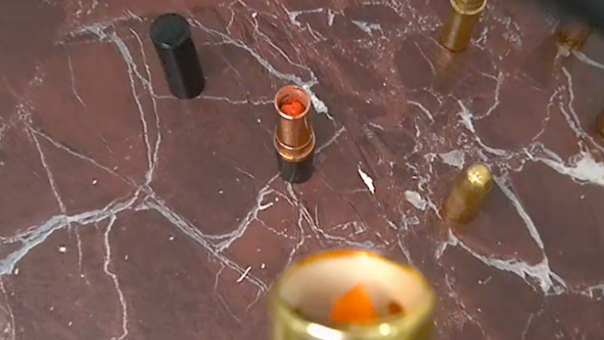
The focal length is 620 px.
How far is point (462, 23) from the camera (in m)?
0.342
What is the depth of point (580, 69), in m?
0.365
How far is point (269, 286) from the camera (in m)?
0.309
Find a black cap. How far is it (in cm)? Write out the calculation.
Pixel: (173, 43)
Edge pixels: (164, 14), (192, 97)
Span in pixels = √((192 − 164)² + (97 − 14)²) = 88 px
Real span ≈ 4.5 cm
Distance from the camera = focal length × real span ÷ span in pixels = 620 × 4.5 ÷ 88 = 31.7 cm
